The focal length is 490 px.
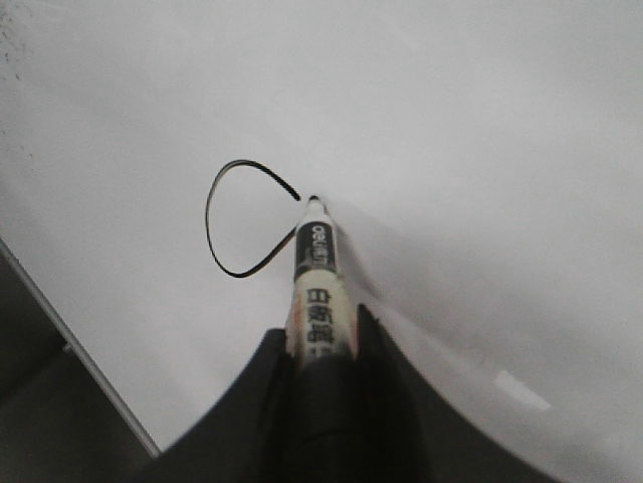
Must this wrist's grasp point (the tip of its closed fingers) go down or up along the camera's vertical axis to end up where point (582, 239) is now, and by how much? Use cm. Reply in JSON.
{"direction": "up", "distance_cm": 2.9}

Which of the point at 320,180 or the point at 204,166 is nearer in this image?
the point at 320,180

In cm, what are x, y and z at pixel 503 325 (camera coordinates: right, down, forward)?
(6.1, 3.1, 16.2)

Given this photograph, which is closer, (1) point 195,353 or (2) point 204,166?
(2) point 204,166

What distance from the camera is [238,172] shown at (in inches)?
9.27

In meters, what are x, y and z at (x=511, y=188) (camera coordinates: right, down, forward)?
(0.058, -0.012, 0.149)

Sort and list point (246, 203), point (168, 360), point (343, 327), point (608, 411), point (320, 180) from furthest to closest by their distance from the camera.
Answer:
1. point (168, 360)
2. point (246, 203)
3. point (320, 180)
4. point (608, 411)
5. point (343, 327)

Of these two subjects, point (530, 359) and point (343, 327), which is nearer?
point (343, 327)

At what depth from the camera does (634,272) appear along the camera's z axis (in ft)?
0.435

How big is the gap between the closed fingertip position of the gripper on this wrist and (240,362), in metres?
0.178

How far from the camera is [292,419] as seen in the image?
3.00 inches

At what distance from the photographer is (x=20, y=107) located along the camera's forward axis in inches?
15.09

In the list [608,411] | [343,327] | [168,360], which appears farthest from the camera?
[168,360]

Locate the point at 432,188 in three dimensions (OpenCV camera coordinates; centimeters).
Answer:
(3.9, -1.4, 16.8)

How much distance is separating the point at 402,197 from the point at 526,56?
0.198ft

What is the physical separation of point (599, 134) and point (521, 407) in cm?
9.1

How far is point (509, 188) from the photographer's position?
15.0 centimetres

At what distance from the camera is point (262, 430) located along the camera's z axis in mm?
73

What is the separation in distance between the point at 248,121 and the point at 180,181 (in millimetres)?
71

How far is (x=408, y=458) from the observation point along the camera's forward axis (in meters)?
0.066

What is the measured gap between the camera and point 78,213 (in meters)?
0.373

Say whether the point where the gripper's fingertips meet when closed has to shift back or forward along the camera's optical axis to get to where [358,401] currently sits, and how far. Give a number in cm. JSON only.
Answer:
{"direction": "back", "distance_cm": 3.3}

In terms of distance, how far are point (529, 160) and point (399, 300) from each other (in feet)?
0.238

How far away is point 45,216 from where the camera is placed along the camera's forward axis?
1.376 feet

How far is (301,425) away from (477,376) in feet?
0.387

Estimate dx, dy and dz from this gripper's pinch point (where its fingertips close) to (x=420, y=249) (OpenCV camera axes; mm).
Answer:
(34, -25, 60)

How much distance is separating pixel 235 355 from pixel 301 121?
0.487ft
